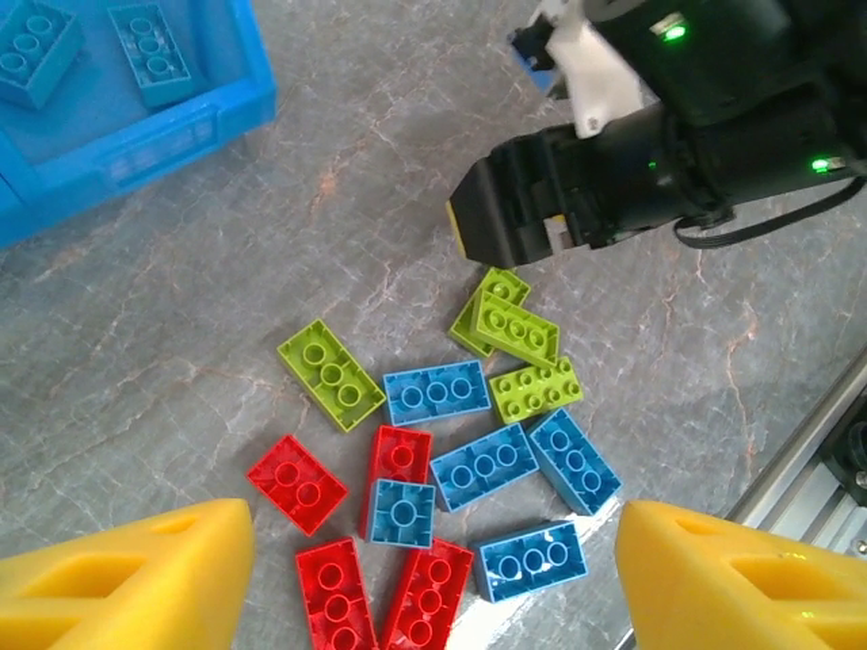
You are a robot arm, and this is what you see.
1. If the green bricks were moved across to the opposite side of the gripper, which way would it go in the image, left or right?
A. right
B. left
B
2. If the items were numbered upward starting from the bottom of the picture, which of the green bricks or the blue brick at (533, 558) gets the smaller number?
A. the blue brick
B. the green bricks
A
